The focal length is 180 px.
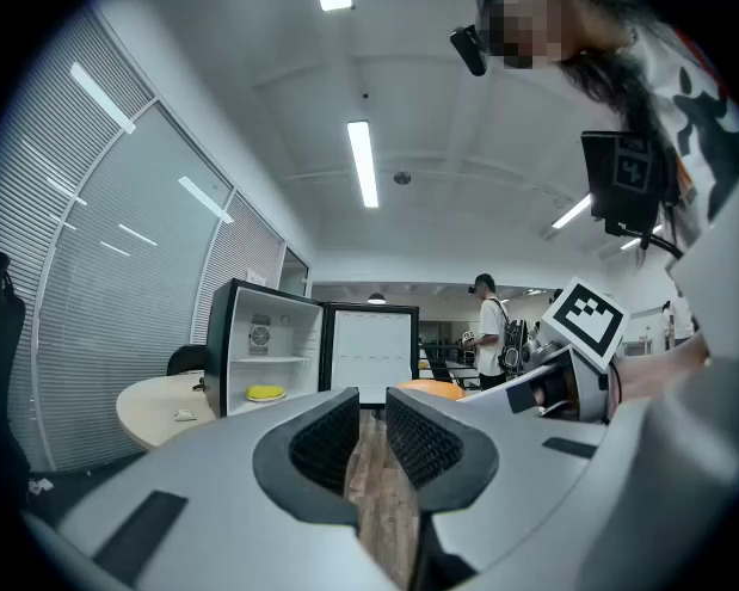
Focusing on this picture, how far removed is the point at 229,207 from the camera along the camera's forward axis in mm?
1427

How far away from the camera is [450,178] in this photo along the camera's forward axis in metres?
2.58

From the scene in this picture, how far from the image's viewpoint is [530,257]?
10.042 feet

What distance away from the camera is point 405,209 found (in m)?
3.33

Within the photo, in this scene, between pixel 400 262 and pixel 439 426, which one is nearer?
pixel 439 426

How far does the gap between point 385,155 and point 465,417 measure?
3.19 metres

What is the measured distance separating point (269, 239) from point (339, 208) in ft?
5.68

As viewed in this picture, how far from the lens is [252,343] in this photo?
696 mm

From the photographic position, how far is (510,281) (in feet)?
9.88

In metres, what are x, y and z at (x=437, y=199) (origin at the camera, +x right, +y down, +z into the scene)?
(1.271, -1.797, 3.032)

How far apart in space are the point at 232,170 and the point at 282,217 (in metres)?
1.03

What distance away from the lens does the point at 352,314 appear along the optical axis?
2.568 ft

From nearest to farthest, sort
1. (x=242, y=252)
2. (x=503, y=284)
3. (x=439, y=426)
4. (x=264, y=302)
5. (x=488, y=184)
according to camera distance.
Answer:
(x=439, y=426) → (x=264, y=302) → (x=242, y=252) → (x=488, y=184) → (x=503, y=284)

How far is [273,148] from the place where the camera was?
191.3cm

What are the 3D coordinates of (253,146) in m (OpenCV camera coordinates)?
(-1.361, -1.755, 1.543)

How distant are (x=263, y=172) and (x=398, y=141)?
189.8 cm

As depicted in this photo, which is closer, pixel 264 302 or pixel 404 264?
pixel 264 302

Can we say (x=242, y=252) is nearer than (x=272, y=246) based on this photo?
Yes

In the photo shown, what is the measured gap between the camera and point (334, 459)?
0.246 feet

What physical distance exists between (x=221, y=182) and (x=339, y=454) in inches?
84.87

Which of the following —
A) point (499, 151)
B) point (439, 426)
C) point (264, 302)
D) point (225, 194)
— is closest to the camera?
point (439, 426)

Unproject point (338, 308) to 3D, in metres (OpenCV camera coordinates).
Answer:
(-0.136, 0.058, 0.783)

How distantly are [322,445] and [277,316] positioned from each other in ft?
2.83
